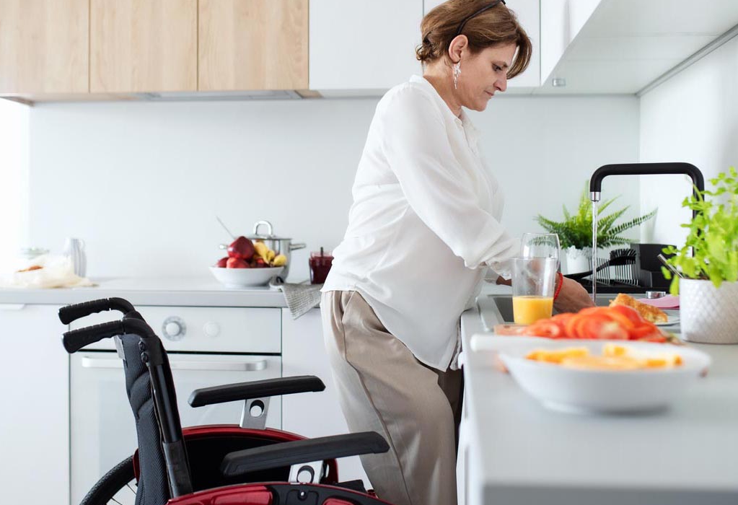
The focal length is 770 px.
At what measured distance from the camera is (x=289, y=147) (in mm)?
2808

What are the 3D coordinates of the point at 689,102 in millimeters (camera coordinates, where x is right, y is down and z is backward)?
(850, -400, -2043)

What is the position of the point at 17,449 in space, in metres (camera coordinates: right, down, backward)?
(-1.07, 0.60, -2.33)

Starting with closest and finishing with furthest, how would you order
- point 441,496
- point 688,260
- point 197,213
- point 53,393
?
point 688,260 → point 441,496 → point 53,393 → point 197,213

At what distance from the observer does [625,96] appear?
271cm

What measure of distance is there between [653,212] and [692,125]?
45cm

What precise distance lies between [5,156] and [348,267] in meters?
3.35

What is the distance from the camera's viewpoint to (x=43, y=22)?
8.34 ft

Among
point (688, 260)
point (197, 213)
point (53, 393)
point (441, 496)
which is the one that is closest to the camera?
point (688, 260)

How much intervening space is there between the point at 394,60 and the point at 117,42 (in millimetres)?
924

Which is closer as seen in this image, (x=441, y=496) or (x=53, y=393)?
(x=441, y=496)

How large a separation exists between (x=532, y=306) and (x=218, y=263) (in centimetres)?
133

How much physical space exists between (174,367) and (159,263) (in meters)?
0.72

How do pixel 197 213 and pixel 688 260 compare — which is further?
pixel 197 213

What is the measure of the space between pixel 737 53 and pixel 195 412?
5.62 ft

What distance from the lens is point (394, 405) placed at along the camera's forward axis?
158cm

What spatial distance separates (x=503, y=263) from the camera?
141 centimetres

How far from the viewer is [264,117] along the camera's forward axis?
9.24ft

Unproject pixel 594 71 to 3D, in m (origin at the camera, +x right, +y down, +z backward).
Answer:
(0.65, -0.52, -2.20)

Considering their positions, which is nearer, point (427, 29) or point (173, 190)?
point (427, 29)

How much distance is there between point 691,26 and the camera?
1620mm

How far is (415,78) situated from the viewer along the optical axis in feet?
5.31

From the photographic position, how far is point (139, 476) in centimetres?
136
